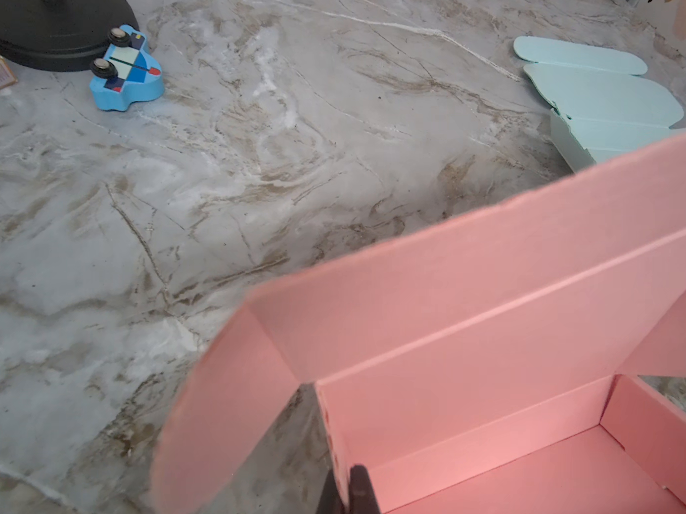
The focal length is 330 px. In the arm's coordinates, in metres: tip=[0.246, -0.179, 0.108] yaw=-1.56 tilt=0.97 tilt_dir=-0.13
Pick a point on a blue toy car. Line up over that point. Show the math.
Blue toy car: pixel (129, 79)
Where the gripper would land: (306, 492)
Gap right in the picture ≈ -0.151 m
Gap up in the picture ≈ 0.267 m
Picture right, in the arm's axes = (cos(yaw), sin(yaw)) = (cos(-1.56), sin(-1.56)) = (0.011, -1.000)
Picture up, in the arm's axes = (-sin(yaw), cos(yaw)) = (1.000, 0.011)
Move = gap right · picture right + gap up · picture up = -0.151 · (0.011, -1.000) + 0.267 · (1.000, 0.011) = (0.265, 0.154) m
New position = tip + move = (0.246, -0.179) + (0.265, 0.154) = (0.511, -0.025) m
Distance to move = √(0.265² + 0.154²) = 0.306 m
Lined up already (within 0.02 m)? 0.306 ≥ 0.02, so no
